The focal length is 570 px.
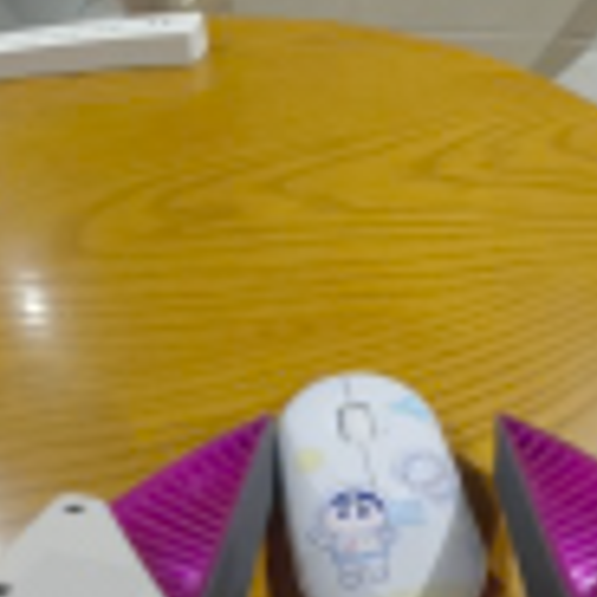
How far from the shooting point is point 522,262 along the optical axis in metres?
0.265

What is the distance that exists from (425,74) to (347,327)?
0.249 m

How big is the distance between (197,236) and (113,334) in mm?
71

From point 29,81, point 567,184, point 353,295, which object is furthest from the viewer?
point 29,81

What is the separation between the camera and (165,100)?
1.283ft

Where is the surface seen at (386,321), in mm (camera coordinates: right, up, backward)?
(38, -10, -249)

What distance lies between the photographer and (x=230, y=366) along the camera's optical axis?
9.38 inches

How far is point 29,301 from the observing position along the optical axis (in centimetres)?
26.9

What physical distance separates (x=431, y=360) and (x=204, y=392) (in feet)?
0.311

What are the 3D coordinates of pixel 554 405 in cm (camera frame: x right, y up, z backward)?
(10.2, -4.7, -21.2)

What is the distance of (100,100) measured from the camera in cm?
39.9

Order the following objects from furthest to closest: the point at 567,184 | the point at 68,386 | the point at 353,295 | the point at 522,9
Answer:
the point at 522,9, the point at 567,184, the point at 353,295, the point at 68,386

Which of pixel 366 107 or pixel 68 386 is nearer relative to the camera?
pixel 68 386

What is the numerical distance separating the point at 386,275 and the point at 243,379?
0.085 metres

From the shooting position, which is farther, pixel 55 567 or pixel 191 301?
pixel 191 301

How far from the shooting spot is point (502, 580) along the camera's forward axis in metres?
0.169

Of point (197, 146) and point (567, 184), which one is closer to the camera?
point (567, 184)

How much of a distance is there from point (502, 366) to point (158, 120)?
278 mm

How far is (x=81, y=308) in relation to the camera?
0.868ft

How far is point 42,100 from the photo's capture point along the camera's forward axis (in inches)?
16.13

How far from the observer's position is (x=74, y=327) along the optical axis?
256 mm

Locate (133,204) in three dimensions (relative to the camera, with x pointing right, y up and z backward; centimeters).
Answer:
(-9.6, 5.1, -31.3)

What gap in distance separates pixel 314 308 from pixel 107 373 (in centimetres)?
9.8
